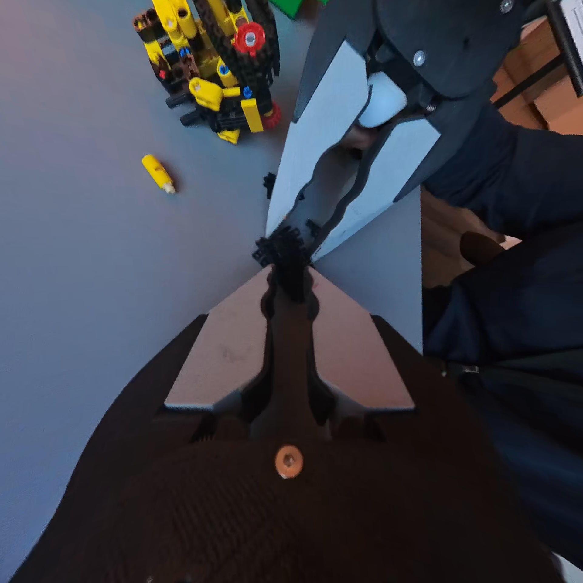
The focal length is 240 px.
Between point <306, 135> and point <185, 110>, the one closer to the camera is point <306, 135>.
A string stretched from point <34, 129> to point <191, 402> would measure 0.148 metres.
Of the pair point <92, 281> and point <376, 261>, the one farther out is point <376, 261>.
